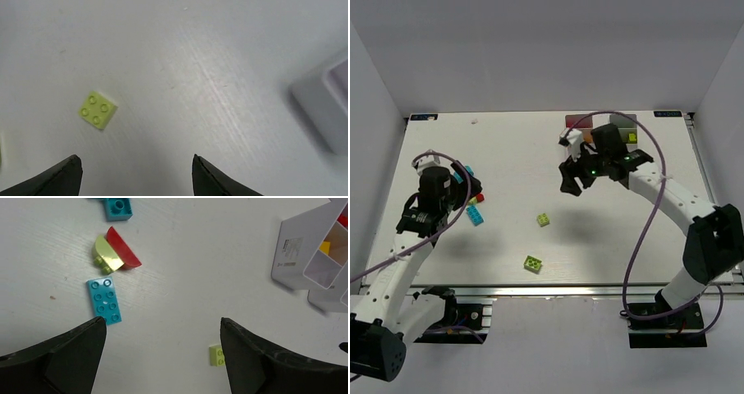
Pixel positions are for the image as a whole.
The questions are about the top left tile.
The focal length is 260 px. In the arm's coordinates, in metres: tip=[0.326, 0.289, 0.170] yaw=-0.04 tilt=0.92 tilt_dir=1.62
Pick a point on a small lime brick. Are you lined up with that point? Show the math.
Small lime brick: pixel (98, 110)
Where the gripper would land if it went straight down: (157, 150)
Offset right in the image ~ -0.063 m
Offset up in the image ~ 0.044 m
Image right, in the arm's axes = (cos(yaw), sin(yaw)) = (cos(-0.04), sin(-0.04)) = (0.999, -0.040)
Image up, in the arm's axes = (-sin(yaw), cos(yaw)) = (0.040, 0.999)
Move = offset right * image right + offset up * image up = -0.063 * (0.999, -0.040) + 0.044 * (0.040, 0.999) = (-0.061, 0.046) m
New position = tip + move = (0.326, 0.289) + (-0.061, 0.046) = (0.265, 0.335) m
Length of the move = sqrt((-0.061)**2 + 0.046**2) = 0.076 m
Lined up (within 0.02 m)? 0.076 >= 0.02, so no
